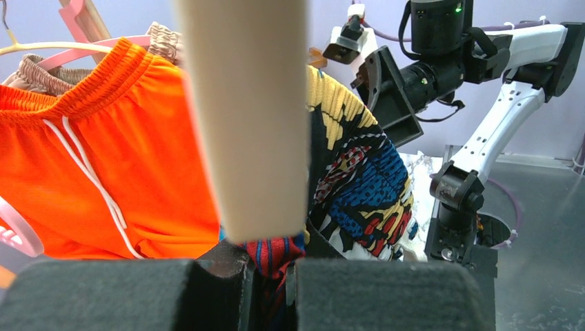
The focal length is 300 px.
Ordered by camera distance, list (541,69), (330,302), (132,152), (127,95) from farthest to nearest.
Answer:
1. (541,69)
2. (132,152)
3. (127,95)
4. (330,302)

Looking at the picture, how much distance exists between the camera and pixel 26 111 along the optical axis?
0.386 m

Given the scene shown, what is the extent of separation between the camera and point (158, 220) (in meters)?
0.519

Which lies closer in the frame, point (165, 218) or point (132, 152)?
point (132, 152)

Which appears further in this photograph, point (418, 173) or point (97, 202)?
point (418, 173)

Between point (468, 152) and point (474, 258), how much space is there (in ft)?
0.669

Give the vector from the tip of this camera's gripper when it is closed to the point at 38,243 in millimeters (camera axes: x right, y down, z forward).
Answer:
(-200, 41, 89)

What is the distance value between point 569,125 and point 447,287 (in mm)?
928

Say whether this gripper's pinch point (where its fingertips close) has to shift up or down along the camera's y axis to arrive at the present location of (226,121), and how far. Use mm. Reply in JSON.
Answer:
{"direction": "up", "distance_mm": 28}

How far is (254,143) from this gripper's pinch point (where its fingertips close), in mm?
93

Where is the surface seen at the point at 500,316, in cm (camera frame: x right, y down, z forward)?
(33.4, 24.0, 48.1)

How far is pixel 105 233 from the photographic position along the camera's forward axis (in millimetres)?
514

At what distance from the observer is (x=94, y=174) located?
45.1 centimetres

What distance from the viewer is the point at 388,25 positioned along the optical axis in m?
0.748

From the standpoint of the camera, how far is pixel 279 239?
0.074 metres

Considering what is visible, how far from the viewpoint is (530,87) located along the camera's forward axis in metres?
0.521

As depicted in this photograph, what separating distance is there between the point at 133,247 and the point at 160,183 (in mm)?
129

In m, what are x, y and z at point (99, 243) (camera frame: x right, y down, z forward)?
(-0.347, 0.131, 0.525)

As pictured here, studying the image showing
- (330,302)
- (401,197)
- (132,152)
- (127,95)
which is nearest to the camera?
(330,302)

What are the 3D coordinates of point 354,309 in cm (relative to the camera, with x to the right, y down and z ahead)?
(0.6, 1.4, 3.0)

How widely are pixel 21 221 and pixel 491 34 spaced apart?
54.3cm

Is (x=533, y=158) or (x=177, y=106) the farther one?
(x=533, y=158)

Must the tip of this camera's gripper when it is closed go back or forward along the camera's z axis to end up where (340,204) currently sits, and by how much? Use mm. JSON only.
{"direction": "back", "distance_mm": 22}

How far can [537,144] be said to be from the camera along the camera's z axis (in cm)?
75.8

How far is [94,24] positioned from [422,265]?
58.1cm

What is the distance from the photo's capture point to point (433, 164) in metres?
0.824

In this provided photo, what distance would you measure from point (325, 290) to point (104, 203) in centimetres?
55.3
